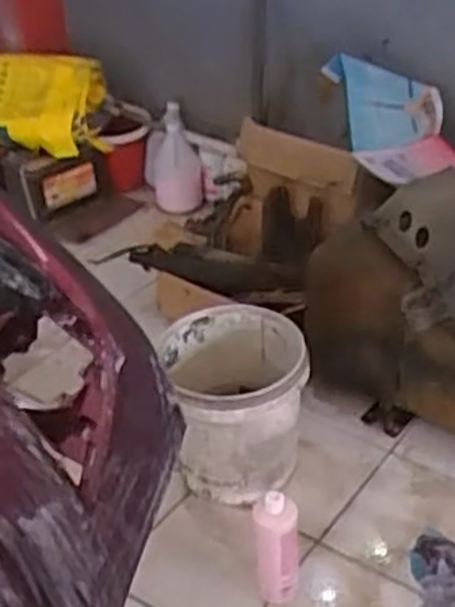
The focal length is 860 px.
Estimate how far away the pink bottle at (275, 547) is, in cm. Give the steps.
Edge pixels: (274, 490), (278, 604)
Actual size ≈ 20.5 cm
Size in pixels = √((278 − 274)² + (604 − 490)²) = 114 px
Distance from the camera = focal length × actual size / size in pixels = 860 × 20.5 / 114 = 154.6 cm
